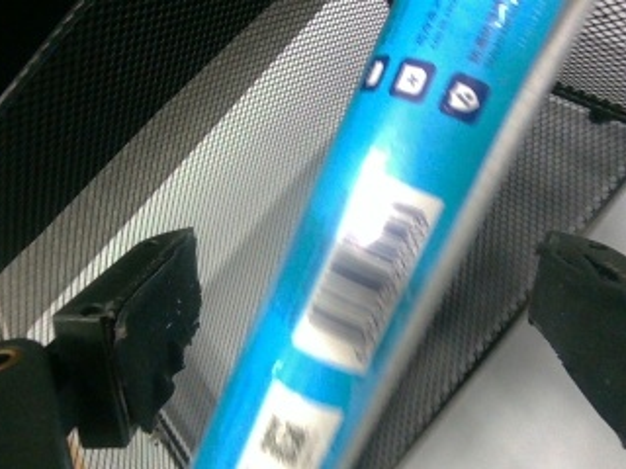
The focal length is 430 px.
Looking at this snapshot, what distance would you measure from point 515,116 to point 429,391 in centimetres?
13.8

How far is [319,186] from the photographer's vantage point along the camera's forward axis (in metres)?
0.145

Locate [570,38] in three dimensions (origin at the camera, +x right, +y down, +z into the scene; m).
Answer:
(0.080, -0.061, 0.129)

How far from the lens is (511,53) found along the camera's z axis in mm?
120

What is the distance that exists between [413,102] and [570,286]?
0.070m

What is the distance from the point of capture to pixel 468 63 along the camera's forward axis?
4.74 inches

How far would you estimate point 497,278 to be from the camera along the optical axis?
210 millimetres

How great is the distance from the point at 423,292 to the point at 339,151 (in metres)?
0.053

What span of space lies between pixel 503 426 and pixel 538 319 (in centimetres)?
13.1

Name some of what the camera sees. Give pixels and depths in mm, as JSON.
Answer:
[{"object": "blue tube", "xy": [378, 243], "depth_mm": 129}]

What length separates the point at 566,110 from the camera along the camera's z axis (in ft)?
0.729

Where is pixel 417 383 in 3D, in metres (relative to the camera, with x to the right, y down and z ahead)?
(0.052, 0.074, 0.209)

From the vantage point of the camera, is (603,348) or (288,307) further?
(288,307)

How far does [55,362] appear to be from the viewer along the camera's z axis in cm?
6.2

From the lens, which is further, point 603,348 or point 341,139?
point 341,139

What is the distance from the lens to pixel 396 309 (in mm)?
133

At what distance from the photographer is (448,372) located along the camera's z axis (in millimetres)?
206

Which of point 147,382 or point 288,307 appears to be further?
point 288,307
